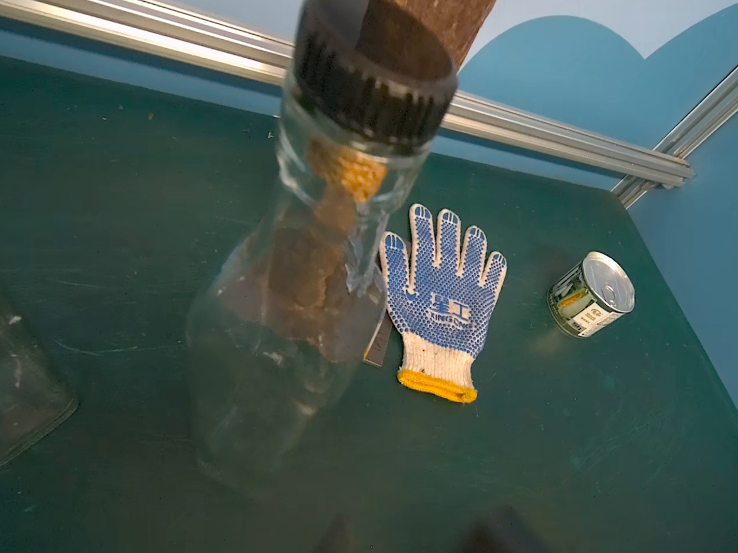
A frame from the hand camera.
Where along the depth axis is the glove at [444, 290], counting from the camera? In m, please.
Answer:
It's roughly 0.389 metres from the lens.
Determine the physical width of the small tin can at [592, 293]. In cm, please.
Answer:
9.2 centimetres, roughly.
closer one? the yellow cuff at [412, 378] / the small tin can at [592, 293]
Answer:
The yellow cuff is closer.
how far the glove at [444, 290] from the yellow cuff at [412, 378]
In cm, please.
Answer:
Approximately 9.6 centimetres.
